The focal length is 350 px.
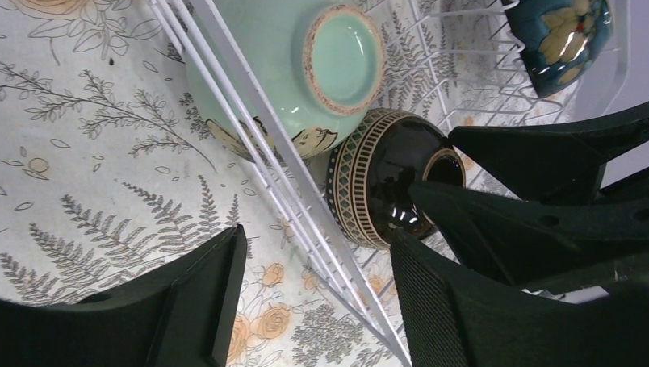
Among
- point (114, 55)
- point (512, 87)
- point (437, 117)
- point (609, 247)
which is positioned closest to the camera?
point (609, 247)

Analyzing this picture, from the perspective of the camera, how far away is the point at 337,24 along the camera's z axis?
165 millimetres

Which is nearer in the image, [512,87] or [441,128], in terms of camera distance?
[441,128]

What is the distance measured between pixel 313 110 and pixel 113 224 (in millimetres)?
131

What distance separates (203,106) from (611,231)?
19.2cm

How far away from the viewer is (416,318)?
10.7 centimetres

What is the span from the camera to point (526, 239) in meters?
0.17

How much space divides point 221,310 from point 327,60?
119 mm

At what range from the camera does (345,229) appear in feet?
0.79

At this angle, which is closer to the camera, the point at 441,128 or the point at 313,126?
the point at 313,126

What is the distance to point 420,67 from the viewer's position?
0.34m

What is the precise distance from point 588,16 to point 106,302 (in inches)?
14.78

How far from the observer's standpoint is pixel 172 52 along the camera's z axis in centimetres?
20.2

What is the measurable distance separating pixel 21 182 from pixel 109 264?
0.199ft

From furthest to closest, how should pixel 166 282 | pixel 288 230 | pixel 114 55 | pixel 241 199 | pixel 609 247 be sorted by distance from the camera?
1. pixel 288 230
2. pixel 241 199
3. pixel 114 55
4. pixel 609 247
5. pixel 166 282

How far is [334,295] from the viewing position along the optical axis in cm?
30.3

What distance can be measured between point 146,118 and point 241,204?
81 mm

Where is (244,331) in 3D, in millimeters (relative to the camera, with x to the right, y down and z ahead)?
(-60, 110, 255)

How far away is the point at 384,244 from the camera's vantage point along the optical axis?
9.07 inches

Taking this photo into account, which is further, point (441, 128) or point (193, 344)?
point (441, 128)

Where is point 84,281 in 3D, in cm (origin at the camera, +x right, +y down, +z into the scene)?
(-13.3, 5.4, 18.8)

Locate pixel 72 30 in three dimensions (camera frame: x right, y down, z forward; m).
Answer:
(-0.127, -0.077, 0.173)

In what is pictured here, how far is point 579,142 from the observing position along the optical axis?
0.21 m
